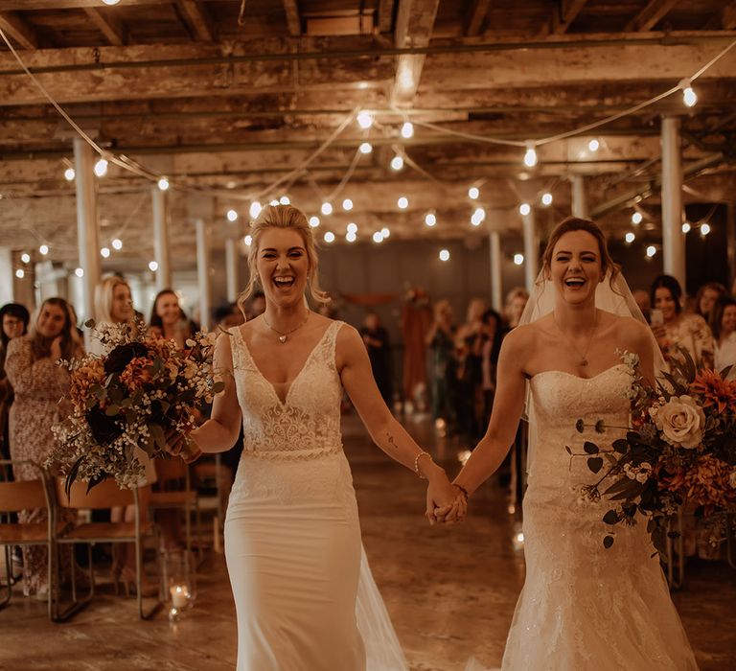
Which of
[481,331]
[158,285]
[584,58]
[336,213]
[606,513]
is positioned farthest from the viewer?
[336,213]

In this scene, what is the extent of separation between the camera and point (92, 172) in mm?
7906

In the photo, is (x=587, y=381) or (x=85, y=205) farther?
(x=85, y=205)

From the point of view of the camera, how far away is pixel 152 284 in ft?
69.3

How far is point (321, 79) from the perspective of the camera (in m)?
7.01

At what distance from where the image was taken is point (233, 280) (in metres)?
16.6

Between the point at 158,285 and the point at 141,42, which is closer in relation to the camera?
the point at 141,42

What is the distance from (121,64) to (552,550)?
16.3ft

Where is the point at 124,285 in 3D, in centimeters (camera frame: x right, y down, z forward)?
(-158, -33, 578)

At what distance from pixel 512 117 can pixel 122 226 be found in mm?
7525

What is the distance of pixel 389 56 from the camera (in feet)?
22.5

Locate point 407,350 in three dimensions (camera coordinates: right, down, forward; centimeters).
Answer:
(79, 29, 1764)

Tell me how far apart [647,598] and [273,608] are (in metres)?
1.22

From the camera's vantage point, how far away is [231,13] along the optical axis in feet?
22.0

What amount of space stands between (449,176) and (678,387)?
11.0 m

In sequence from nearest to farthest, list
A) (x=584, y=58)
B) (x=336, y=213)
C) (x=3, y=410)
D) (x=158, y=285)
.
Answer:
(x=3, y=410) → (x=584, y=58) → (x=158, y=285) → (x=336, y=213)

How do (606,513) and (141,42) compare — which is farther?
(141,42)

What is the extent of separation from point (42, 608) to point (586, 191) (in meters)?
9.48

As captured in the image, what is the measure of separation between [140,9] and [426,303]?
10193mm

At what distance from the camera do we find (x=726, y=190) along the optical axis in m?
13.1

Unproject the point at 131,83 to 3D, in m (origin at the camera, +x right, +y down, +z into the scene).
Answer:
(-1.87, -1.99, 7.05)

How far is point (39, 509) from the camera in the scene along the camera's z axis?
5535 mm

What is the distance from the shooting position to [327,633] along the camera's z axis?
2.75 metres
